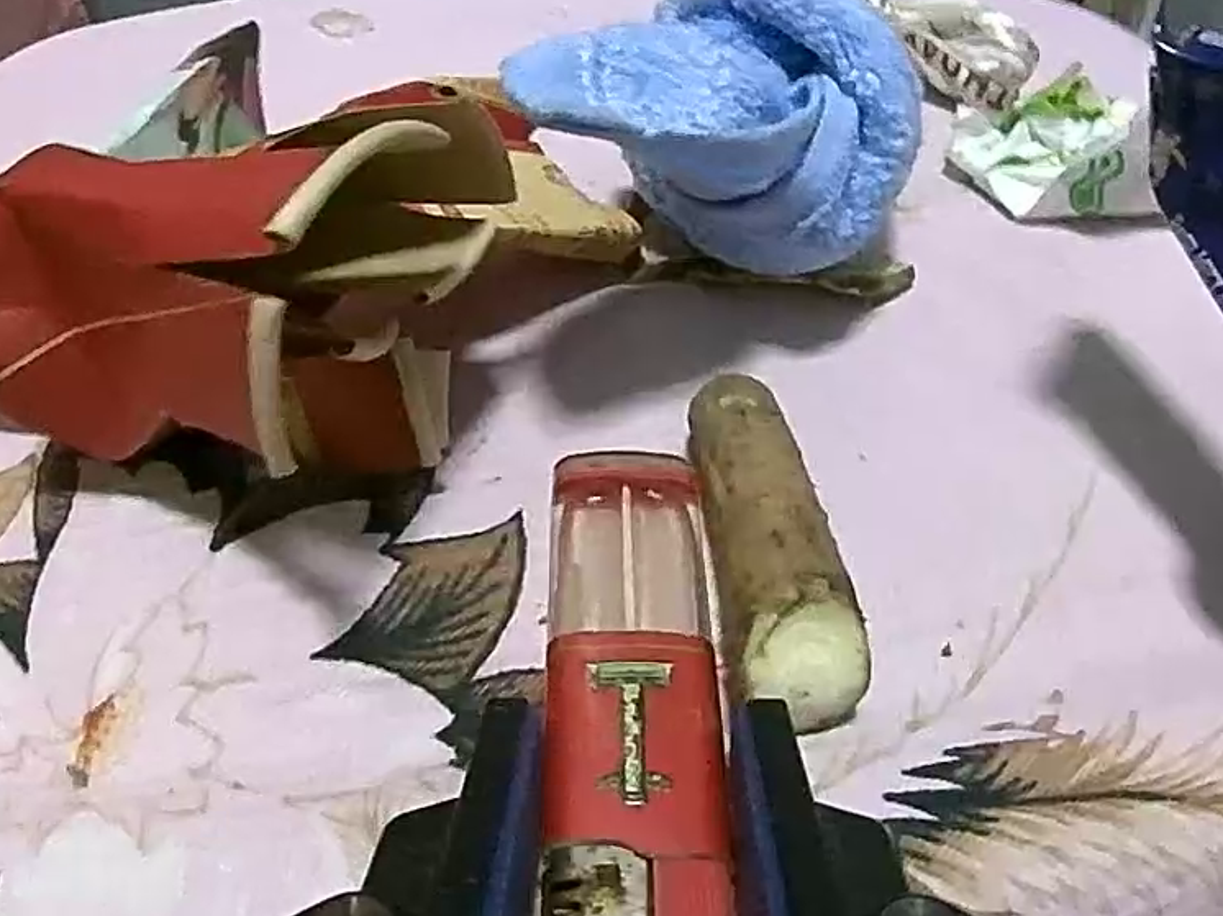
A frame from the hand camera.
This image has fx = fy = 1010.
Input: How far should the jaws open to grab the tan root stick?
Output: 0.7 in.
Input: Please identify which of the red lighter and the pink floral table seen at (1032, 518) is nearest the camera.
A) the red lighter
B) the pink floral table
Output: A
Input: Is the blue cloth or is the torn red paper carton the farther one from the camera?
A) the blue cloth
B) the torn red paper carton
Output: A
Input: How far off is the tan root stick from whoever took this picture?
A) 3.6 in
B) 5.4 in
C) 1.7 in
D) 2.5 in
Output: B
